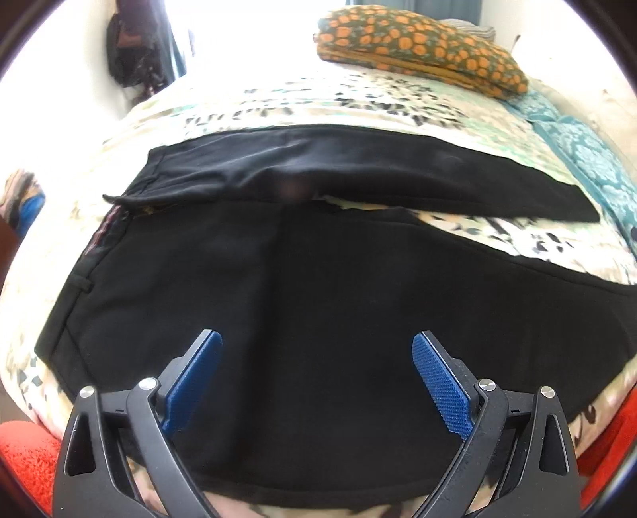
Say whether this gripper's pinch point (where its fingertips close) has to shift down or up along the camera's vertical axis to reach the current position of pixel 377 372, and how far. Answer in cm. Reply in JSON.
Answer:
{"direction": "down", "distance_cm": 3.2}

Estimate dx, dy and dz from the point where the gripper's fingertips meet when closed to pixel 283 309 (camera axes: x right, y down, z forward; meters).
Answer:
(-0.021, -0.005, 0.027)

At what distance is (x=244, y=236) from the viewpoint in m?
0.187

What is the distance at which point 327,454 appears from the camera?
4.25 inches

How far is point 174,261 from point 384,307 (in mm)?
165

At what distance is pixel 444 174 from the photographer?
0.257 metres

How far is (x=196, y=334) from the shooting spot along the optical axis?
144 millimetres

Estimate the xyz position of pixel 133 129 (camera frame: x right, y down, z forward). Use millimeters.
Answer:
(-455, -335, 419)

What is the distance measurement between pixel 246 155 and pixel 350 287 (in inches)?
8.37

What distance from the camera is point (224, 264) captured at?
174mm

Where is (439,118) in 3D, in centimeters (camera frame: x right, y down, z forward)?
(28.8, -33.7, 44.6)

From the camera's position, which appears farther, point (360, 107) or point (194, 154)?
point (360, 107)

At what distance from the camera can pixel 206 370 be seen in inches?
3.48

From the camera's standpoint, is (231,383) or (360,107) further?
(360,107)

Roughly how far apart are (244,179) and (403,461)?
246 mm

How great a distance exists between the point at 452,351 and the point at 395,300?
5.6 centimetres

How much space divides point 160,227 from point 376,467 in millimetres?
254

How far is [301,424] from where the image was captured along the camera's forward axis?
118 mm

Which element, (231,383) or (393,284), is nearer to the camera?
(231,383)

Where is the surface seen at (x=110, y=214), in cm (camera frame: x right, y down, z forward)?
(-26.1, -6.2, 22.8)

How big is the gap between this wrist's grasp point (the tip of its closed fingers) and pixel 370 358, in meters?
0.044

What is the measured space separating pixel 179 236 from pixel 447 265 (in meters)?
0.227

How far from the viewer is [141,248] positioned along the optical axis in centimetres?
18.4

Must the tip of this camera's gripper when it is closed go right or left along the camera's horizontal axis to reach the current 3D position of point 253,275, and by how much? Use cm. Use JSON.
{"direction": "left", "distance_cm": 4.4}

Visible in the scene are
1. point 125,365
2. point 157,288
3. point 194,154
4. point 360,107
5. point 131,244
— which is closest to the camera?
point 125,365

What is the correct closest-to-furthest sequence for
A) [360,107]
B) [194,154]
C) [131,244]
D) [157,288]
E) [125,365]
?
1. [125,365]
2. [157,288]
3. [131,244]
4. [194,154]
5. [360,107]

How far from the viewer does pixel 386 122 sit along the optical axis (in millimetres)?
377
